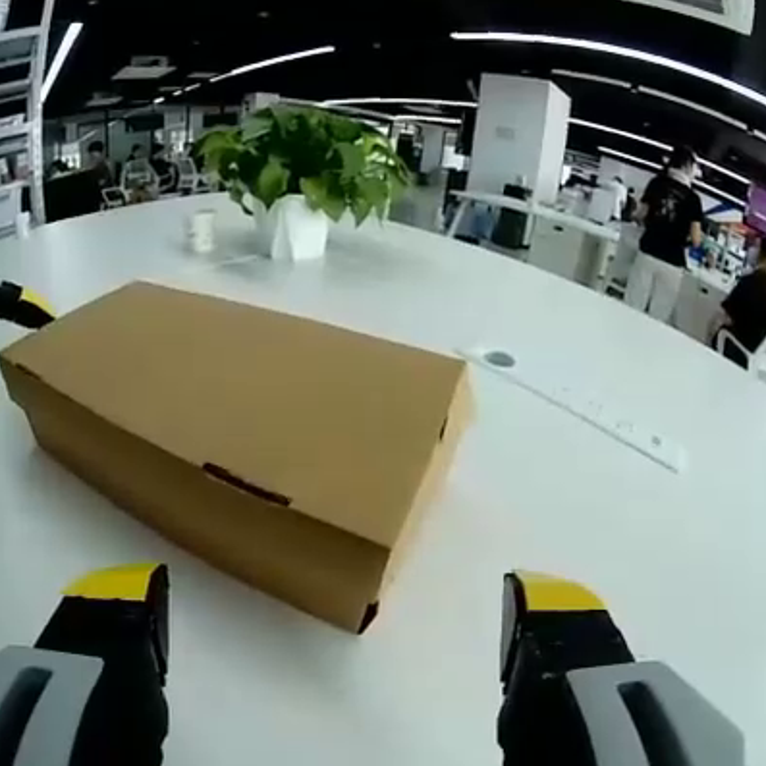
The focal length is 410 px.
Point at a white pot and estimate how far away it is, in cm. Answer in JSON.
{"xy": [290, 226], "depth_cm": 69.5}
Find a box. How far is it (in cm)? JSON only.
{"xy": [276, 442], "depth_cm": 17.5}
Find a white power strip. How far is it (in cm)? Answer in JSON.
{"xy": [577, 404], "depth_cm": 38.8}
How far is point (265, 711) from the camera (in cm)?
14.3
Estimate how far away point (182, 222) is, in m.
1.08
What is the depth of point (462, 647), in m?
0.18
